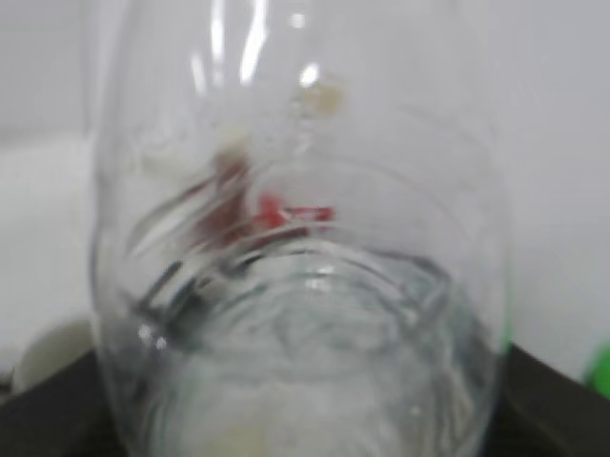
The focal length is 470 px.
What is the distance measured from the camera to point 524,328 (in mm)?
389

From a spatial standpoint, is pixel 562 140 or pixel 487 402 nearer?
pixel 487 402

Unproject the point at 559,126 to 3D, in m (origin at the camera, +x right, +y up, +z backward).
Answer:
(0.175, 0.059, -0.328)

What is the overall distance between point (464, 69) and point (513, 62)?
3.2 centimetres

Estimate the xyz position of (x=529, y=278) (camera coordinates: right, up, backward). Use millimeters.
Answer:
(177, -54, -375)

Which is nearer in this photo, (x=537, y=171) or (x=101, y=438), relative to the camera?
(x=101, y=438)

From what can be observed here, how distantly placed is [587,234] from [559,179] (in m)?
0.045

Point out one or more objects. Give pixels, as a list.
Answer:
- cestbon (305,287)

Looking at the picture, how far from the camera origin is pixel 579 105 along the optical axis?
1.039ft

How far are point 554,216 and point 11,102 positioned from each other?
48.1 cm

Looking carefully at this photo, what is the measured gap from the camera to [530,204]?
1.166 feet

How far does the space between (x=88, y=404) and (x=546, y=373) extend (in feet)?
0.228

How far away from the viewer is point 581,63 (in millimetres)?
311

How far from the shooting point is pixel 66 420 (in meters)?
0.063

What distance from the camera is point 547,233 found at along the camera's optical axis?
0.356 metres

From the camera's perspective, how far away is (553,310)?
37.3 centimetres

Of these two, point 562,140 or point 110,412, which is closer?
point 110,412

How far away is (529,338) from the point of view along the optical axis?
0.389 m
